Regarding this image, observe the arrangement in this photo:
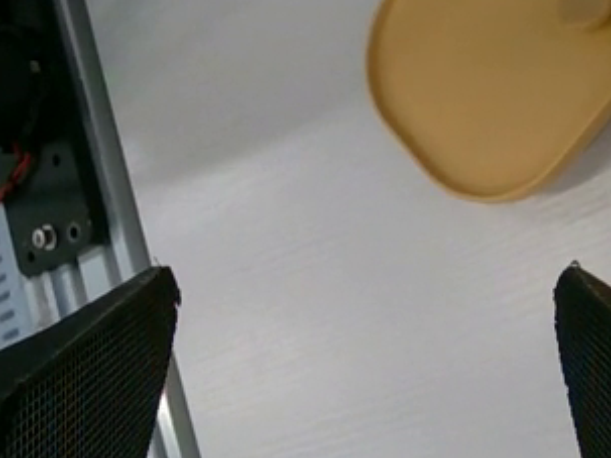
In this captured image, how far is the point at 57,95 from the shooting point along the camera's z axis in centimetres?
41.9

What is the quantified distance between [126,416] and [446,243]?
0.19 m

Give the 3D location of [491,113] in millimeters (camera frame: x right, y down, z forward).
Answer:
(64, -40, 269)

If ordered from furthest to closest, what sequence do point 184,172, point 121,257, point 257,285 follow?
point 121,257 → point 184,172 → point 257,285

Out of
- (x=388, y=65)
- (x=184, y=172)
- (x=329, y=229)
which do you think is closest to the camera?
(x=388, y=65)

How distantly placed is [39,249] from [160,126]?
0.10m

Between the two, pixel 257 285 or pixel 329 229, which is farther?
pixel 257 285

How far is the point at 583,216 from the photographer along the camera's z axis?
0.26m

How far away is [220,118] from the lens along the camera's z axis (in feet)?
1.19

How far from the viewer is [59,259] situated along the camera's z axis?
1.403 feet

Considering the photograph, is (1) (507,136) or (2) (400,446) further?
(2) (400,446)

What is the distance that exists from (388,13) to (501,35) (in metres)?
0.05

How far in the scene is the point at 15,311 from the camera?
47.0 cm

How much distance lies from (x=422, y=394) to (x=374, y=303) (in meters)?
0.04

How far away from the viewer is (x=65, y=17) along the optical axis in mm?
426

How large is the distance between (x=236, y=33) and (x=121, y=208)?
113 mm

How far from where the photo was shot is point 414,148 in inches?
11.31

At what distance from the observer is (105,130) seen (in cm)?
41.5

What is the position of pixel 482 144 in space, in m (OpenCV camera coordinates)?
(0.062, -0.030, 0.270)

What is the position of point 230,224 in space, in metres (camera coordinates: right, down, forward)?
(-0.033, -0.002, 0.364)

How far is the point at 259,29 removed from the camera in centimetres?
34.6

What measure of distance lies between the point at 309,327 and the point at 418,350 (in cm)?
5.3

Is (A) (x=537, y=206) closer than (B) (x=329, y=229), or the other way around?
(A) (x=537, y=206)
